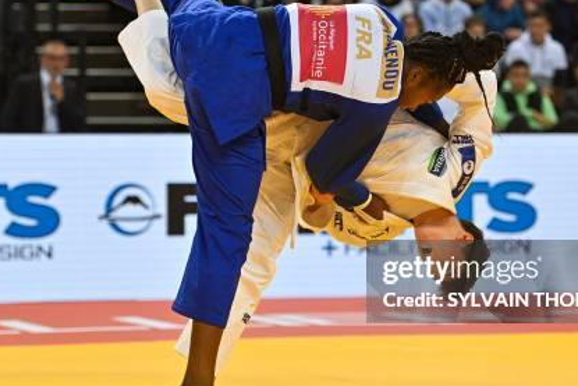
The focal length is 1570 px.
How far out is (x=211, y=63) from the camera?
4.92 m

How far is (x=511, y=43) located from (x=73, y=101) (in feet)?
12.2

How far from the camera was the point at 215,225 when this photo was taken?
4876 millimetres

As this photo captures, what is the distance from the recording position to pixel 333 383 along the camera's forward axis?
624cm

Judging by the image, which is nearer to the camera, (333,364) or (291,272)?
(333,364)

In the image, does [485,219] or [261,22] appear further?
[485,219]

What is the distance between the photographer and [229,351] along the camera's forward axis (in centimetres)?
535

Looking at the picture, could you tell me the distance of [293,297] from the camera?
9.33 meters

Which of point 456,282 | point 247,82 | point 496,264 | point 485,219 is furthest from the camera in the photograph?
point 485,219

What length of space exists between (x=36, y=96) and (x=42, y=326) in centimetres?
310

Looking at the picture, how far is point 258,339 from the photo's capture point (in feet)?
25.2

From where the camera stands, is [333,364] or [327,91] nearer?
[327,91]

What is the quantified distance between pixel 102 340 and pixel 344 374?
1623mm

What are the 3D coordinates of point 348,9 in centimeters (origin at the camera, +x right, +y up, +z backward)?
(19, 59, -505)

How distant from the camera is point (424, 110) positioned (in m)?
5.85

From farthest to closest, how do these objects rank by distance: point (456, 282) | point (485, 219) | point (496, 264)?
point (485, 219) → point (496, 264) → point (456, 282)

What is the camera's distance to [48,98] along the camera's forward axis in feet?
36.0

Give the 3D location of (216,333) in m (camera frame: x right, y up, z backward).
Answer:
(-0.23, -0.44, -4.91)

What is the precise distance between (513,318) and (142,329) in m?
1.92

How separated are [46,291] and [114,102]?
3.93 metres

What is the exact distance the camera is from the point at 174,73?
524 centimetres

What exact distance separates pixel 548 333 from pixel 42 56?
4766 mm

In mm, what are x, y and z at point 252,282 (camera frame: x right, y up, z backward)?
(-122, -301, -5298)
